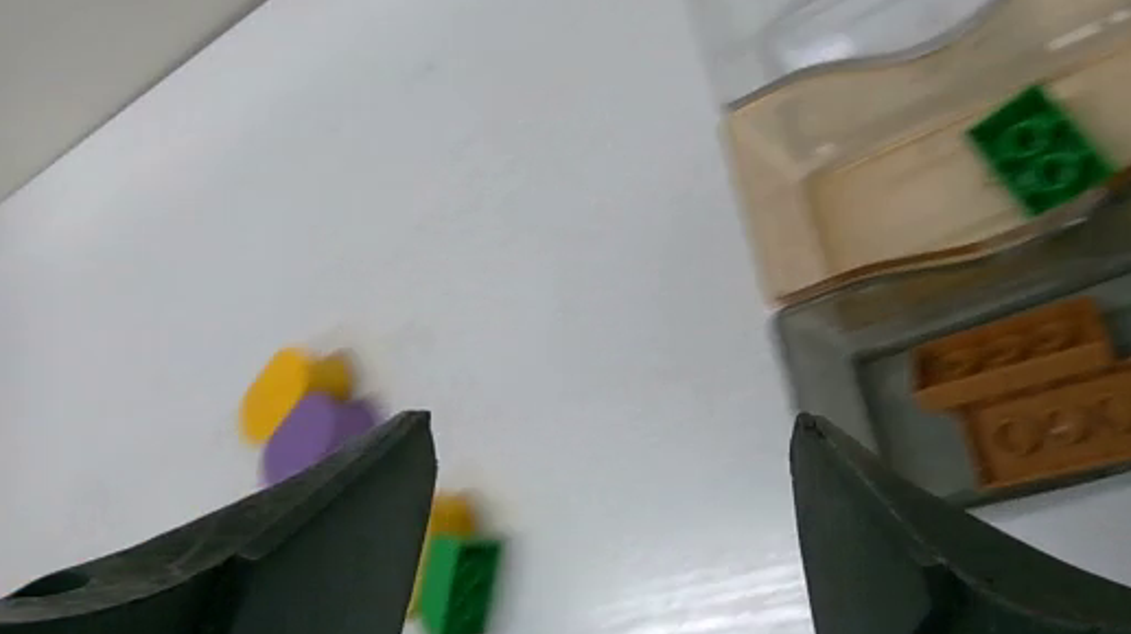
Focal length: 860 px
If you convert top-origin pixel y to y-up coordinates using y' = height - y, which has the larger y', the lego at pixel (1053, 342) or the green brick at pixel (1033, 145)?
the green brick

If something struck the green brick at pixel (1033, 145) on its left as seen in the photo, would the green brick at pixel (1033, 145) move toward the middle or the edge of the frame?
the edge

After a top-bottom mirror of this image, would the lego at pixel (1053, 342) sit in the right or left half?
right

